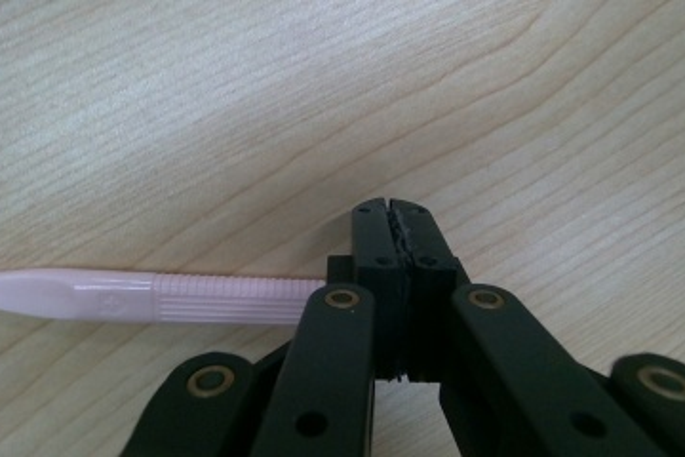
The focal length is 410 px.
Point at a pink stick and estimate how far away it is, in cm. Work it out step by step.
Pixel: (136, 298)
Opposite edges: (131, 320), (133, 272)
Size in pixels = sqrt((133 - 131)^2 + (320 - 272)^2) = 48 px
Physical size ≈ 1.2 cm
Depth = focal length * physical size / size in pixels = 410 * 1.2 / 48 = 10.2 cm
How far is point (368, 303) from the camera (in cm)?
7.2
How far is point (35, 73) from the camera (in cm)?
9.1
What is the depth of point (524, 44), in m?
0.108
